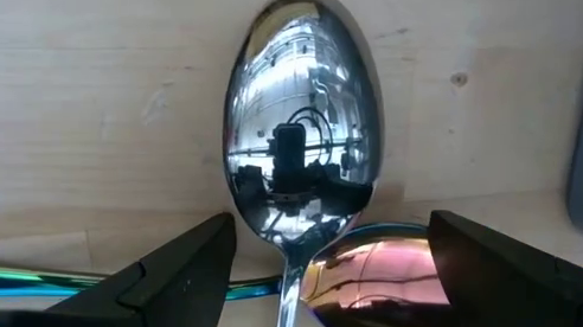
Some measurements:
### If the goal is alignment with the pink-tinted spoon bowl at <377, 289>, is the correct sideways move for the gripper right or left?
a) right b) left
a

### With fingertips that can travel 6 cm in a straight line, would the gripper manage to reach the silver spoon at <301, 177>?
a) No b) Yes
b

### The pink-tinted spoon bowl at <377, 289> won't move. To reach it, does the silver spoon at <301, 177> go up or down in the image?
a) down b) up
a

